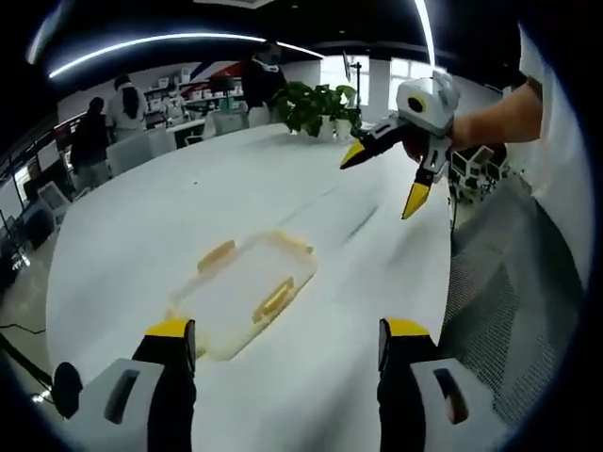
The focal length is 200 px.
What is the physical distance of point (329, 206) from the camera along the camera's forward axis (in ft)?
1.21

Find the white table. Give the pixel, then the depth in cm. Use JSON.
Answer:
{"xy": [141, 226], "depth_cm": 33.0}

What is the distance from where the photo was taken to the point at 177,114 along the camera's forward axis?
2.95m

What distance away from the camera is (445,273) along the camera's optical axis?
0.23 meters

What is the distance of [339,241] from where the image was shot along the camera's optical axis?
292 millimetres

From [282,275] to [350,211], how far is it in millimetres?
185

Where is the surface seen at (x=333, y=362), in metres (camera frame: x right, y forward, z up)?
(0.034, 0.156, -0.126)

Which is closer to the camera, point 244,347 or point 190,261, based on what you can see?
point 244,347

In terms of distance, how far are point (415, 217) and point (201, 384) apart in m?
0.42

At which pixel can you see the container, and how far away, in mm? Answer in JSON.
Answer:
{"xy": [247, 294], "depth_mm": 219}

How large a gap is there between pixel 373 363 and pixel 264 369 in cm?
10.4

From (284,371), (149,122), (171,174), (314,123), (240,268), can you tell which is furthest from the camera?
(149,122)

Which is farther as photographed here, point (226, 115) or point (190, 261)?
point (226, 115)

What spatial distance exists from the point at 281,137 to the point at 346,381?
95.0 cm

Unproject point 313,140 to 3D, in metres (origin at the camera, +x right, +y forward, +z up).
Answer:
(0.068, 0.809, 0.380)

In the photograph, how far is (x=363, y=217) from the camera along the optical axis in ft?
1.11

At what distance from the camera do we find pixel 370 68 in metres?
3.46

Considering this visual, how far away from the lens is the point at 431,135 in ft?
0.69

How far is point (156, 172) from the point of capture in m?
0.61
